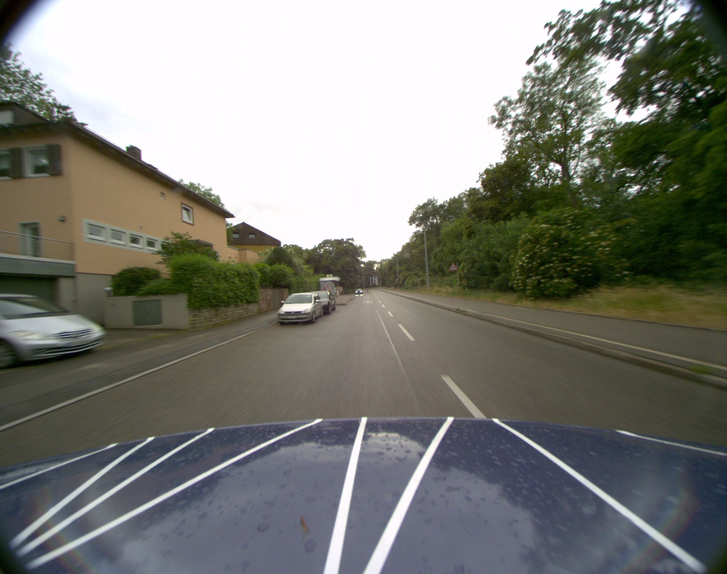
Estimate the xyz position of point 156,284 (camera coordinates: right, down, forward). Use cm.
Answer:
(-875, -24, 1070)

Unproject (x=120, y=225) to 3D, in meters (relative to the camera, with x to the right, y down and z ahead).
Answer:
(-12.44, -3.27, 13.00)

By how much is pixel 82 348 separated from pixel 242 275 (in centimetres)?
884

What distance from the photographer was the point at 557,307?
474 inches

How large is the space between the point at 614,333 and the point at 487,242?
1508 cm

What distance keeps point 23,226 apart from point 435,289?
30.4 metres

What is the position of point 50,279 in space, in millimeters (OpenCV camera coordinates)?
(-12403, -392, 10079)

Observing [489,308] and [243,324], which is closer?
[243,324]

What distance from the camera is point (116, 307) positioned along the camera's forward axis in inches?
431

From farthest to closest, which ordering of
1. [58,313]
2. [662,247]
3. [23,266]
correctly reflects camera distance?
[662,247] → [23,266] → [58,313]

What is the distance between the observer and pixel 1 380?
16.4 feet

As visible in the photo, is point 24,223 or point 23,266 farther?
point 24,223

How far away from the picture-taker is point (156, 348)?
7720mm

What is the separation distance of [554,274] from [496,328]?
680 cm

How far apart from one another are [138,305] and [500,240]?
20752 mm

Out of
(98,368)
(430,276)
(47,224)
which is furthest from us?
(430,276)

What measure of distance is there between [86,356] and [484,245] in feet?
75.6

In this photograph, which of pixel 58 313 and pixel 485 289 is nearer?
pixel 58 313

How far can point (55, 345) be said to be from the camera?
5807mm

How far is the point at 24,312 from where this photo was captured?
6.74 m

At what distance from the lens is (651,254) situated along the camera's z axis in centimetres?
1537

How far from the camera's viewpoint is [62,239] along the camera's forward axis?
10.9 meters

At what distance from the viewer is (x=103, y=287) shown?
1195cm
